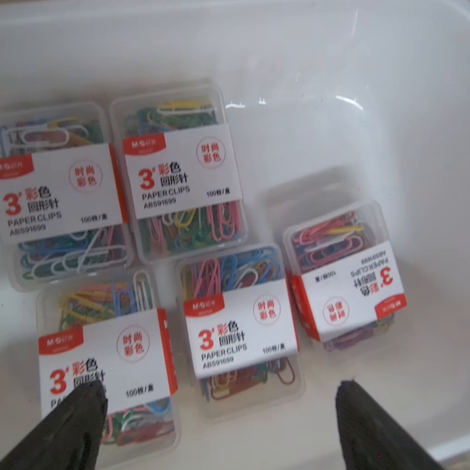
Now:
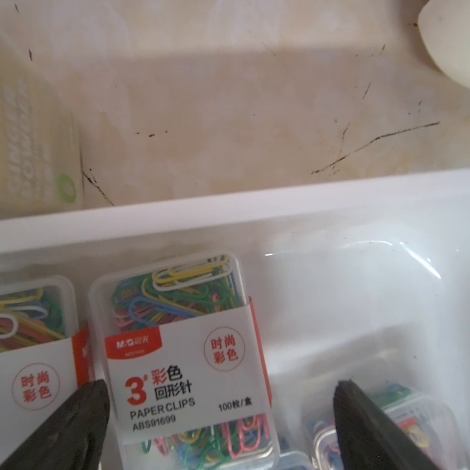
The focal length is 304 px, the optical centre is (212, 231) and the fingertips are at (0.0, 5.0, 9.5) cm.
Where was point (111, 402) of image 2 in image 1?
[128, 186]
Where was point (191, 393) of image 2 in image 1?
[187, 183]
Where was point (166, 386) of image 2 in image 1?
[168, 176]
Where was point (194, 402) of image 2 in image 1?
[189, 189]
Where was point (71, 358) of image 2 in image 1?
[109, 159]
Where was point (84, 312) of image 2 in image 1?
[112, 130]
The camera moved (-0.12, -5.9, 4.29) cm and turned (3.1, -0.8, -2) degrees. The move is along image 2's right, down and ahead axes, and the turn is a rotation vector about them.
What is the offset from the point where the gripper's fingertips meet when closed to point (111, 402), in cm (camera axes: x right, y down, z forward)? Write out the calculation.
Same point in image 1: (128, 186)
Lens distortion: small, but non-square pixels can throw off triangulation
Depth: about 9.2 cm
Right of the camera: about -3.1 cm
Down from the camera: about 4.9 cm
From the fingertips = (right, down, depth) - fingertips = (-3.1, 4.9, 9.2) - (0.0, 5.0, 9.5) = (-3.1, -0.1, -0.3) cm
Is that point where the fingertips would close? maybe
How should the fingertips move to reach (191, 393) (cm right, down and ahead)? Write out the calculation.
Same point in image 1: (187, 183)
Lens distortion: small
Without the rotation = (187, 183) rotated by (-3.1, 0.8, 2) degrees = (193, 199)
Parallax in y = 199 - 393 = -194 px
Pixels from centre = 199 - 231 = -32 px
Depth = (focal length * move down - pixels from centre * move ahead) / parallax = (304 * (-5.9) - (-32) * 4.29) / (-194) = (-1793.6 - (-137.28)) / (-194) = -1656.32 / (-194) = 8.5 cm
Right of the camera: about -0.6 cm
Down from the camera: about 4.3 cm
From the fingertips = (right, down, depth) - fingertips = (-0.6, 4.3, 8.5) - (0.0, 5.0, 9.5) = (-0.6, -0.7, -1.0) cm
Is that point where the fingertips would close? maybe
